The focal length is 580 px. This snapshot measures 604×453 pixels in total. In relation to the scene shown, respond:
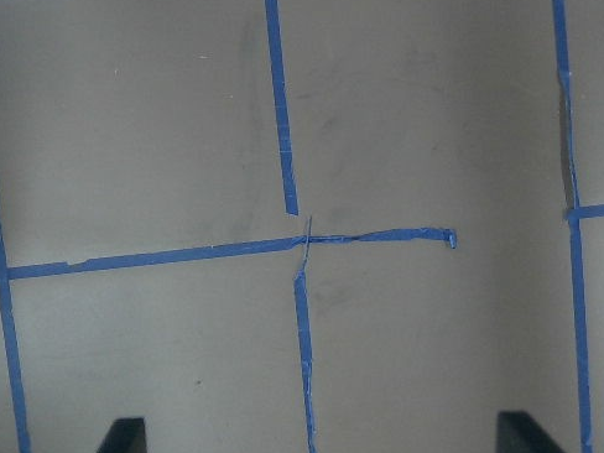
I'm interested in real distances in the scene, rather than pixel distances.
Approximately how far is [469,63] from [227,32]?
20.1 centimetres

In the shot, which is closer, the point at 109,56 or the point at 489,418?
the point at 109,56

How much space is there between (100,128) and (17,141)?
68mm

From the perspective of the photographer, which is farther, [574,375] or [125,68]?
[574,375]

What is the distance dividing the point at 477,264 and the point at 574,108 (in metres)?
0.153

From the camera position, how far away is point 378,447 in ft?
1.640

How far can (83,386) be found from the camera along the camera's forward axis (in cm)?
47.6

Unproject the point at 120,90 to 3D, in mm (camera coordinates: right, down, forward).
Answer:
(-147, -110, 459)

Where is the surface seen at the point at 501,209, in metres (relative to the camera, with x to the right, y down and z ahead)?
(0.168, -0.014, 0.492)

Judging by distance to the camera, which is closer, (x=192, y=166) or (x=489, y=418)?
(x=192, y=166)

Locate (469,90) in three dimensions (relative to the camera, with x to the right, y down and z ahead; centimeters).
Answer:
(13.8, -11.2, 48.1)

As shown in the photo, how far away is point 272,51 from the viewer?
46.6 centimetres

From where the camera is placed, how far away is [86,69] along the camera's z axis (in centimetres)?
45.5

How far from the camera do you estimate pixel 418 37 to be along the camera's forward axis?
1.556ft

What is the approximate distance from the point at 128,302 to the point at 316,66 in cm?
25.0

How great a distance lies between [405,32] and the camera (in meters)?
0.473

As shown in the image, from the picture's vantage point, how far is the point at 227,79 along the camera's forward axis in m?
0.465

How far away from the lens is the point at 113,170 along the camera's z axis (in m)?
0.463

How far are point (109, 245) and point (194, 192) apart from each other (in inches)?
3.28

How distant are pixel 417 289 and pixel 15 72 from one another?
1.231 ft

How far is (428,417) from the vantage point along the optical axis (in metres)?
0.501
